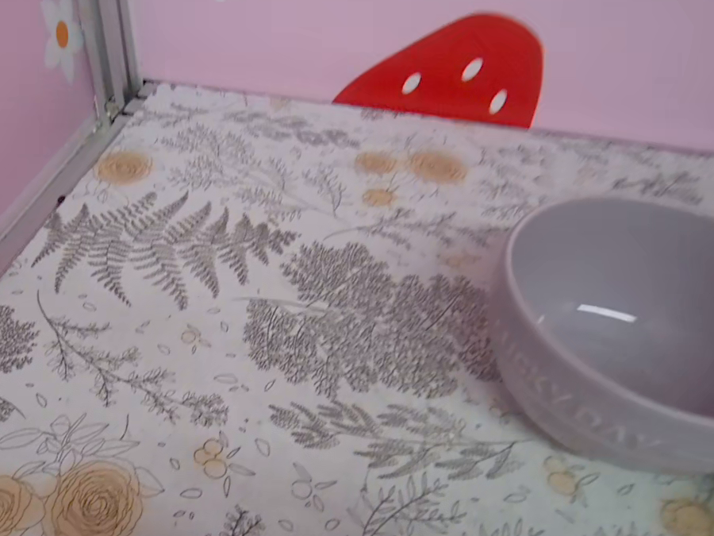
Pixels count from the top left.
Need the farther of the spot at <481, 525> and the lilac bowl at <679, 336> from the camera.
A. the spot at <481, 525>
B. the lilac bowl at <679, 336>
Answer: B
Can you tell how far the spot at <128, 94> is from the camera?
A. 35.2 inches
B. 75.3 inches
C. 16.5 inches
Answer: C
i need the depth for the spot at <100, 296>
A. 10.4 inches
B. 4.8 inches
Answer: A
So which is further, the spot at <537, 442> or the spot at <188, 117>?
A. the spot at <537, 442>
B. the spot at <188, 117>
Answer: B
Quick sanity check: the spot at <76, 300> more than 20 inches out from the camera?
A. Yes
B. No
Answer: B
